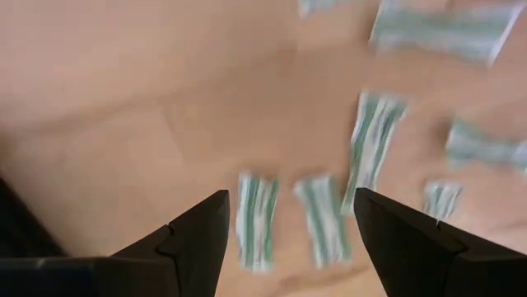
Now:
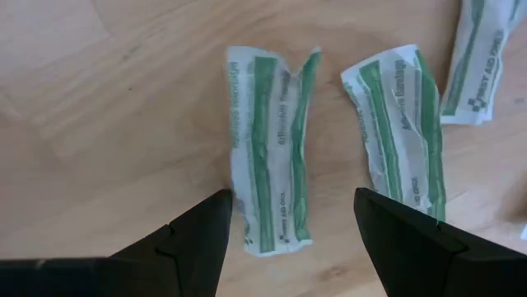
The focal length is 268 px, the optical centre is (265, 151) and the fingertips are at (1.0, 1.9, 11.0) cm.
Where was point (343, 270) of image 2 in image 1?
[294, 280]
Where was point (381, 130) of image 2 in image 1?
[313, 210]
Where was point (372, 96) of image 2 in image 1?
[309, 196]
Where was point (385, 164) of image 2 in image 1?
[317, 227]
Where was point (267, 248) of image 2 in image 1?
[249, 264]
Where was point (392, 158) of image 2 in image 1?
[320, 224]
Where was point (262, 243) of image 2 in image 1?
[246, 261]
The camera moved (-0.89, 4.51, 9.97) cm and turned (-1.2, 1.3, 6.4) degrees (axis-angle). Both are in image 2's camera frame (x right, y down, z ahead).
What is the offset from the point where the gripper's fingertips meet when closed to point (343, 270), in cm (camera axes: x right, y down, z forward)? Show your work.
Match in image 1: (294, 280)
Lens distortion: small
With the camera's turn undone = (294, 280) rotated by (1.2, -1.3, -6.4) degrees = (301, 269)
Disparity in x = 301 − 343 = -42 px
Pixels from centre = 301 − 265 = 36 px
Depth = (focal length × move right − pixels from centre × move ahead) / disparity = (268 × (-0.89) − 36 × 9.97) / (-42) = (-238.52 − 358.92) / (-42) = -597.44 / (-42) = 14.2 cm
Right of the camera = (x − centre x) × depth / focal length = (343 − 265) × 14.2 / 268 = 4.1 cm
Down from the camera = (y − centre y) × depth / focal length = (270 − 151) × 14.2 / 268 = 6.3 cm
Offset = (right, down, depth) − fingertips = (4.1, 6.3, 14.2) − (1.0, 1.9, 11.0) = (3.1, 4.4, 3.2) cm
Between the fingers? no
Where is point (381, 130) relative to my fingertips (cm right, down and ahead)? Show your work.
Match in image 1: (313, 210)
Lens distortion: small
With the camera's turn undone = (313, 210) rotated by (1.2, -1.3, -6.4) degrees = (312, 199)
Disparity in x = 312 − 381 = -69 px
Pixels from centre = 312 − 265 = 47 px
Depth = (focal length × move right − pixels from centre × move ahead) / disparity = (268 × (-0.89) − 47 × 9.97) / (-69) = (-238.52 − 468.59) / (-69) = -707.11 / (-69) = 10.2 cm
Right of the camera = (x − centre x) × depth / focal length = (381 − 265) × 10.2 / 268 = 4.4 cm
Down from the camera = (y − centre y) × depth / focal length = (130 − 151) × 10.2 / 268 = -0.8 cm
Offset = (right, down, depth) − fingertips = (4.4, -0.8, 10.2) − (1.0, 1.9, 11.0) = (3.4, -2.7, -0.8) cm
Between the fingers? no
